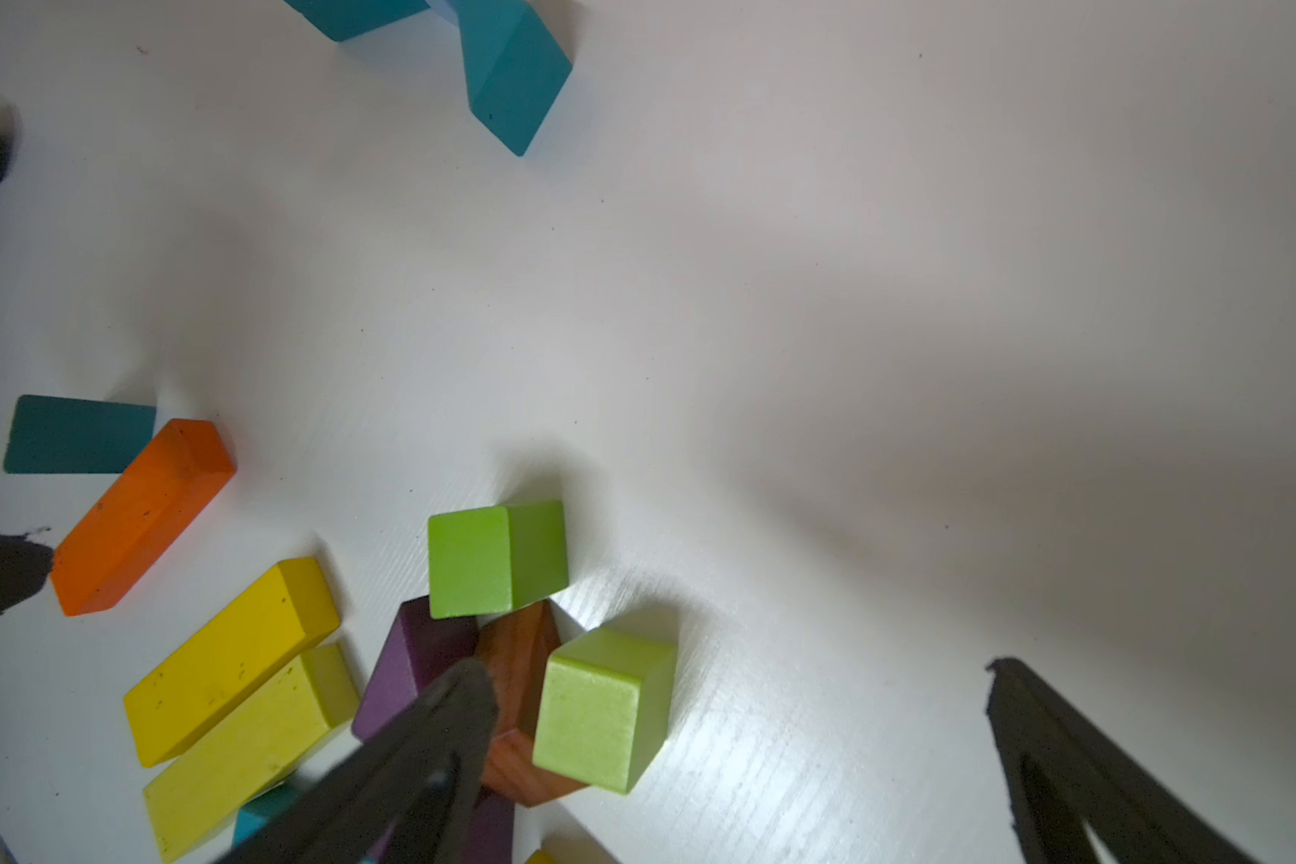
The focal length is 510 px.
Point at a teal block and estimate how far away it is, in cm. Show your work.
Pixel: (516, 62)
Opposite edges: (464, 65), (562, 51)
Apparent size = √((562 − 464)² + (65 − 51)²) = 99 px
Actual size ≈ 3.6 cm
Depth = focal length × actual size ÷ apparent size = 510 × 3.6 ÷ 99 = 18.5 cm
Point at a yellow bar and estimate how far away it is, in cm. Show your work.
Pixel: (254, 746)
Opposite edges: (222, 720), (276, 783)
Apparent size = √((276 − 222)² + (783 − 720)²) = 83 px
Actual size ≈ 3.1 cm
Depth = focal length × actual size ÷ apparent size = 510 × 3.1 ÷ 83 = 19.0 cm
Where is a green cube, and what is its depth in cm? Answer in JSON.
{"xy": [601, 731], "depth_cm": 14.1}
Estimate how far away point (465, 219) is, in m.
0.206
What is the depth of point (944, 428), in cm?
15.9
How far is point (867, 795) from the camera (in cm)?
15.2
